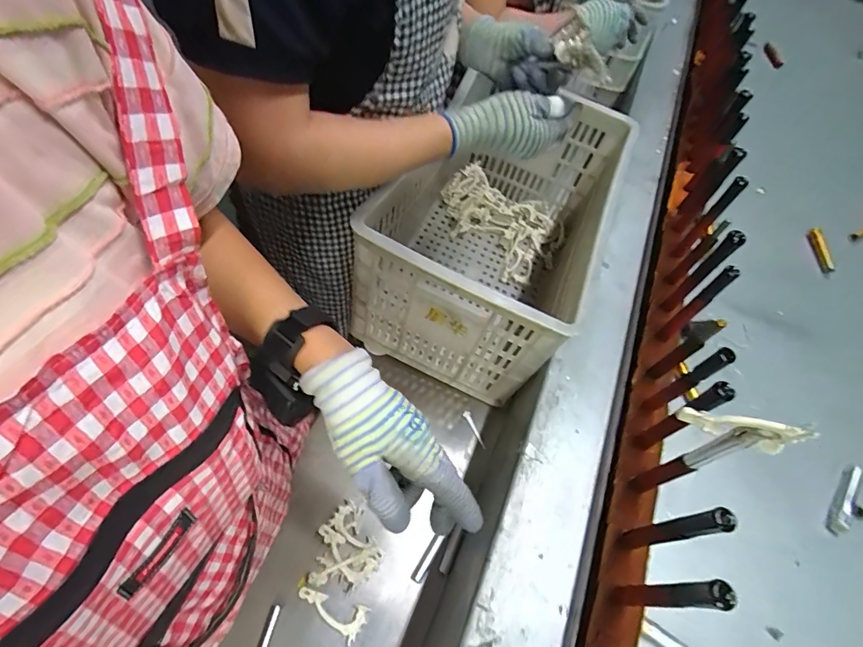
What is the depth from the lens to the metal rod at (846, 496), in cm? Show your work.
Edges: (862, 469), (837, 536)
Actual span across the line of sight ≈ 8.0 cm
Span in pixels = √((862 − 837)² + (536 − 469)²) = 72 px
Focal length ≈ 440 px
Distance from the camera = focal length × actual span / span in pixels = 440 × 8.0 / 72 = 48.9 cm
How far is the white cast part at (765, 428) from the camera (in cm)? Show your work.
Edges: (675, 414), (811, 438)
Actual span across the line of sight ≈ 10.2 cm
Span in pixels = √((811 − 675)² + (438 − 414)²) = 138 px
Distance from the camera = focal length × actual span / span in pixels = 440 × 10.2 / 138 = 32.5 cm
